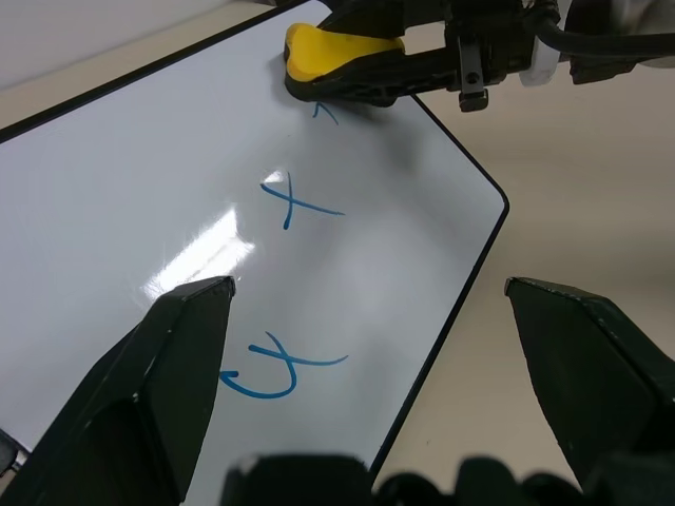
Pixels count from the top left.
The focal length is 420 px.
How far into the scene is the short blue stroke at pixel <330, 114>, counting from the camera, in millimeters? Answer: 243 mm
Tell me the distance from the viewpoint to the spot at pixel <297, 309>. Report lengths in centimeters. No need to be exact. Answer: 19 cm
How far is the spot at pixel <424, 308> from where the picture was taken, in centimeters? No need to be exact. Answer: 23 cm
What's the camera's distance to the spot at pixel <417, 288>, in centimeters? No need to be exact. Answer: 23 cm
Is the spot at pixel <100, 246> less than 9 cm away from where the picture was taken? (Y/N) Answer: N
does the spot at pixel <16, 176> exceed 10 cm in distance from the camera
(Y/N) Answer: Y
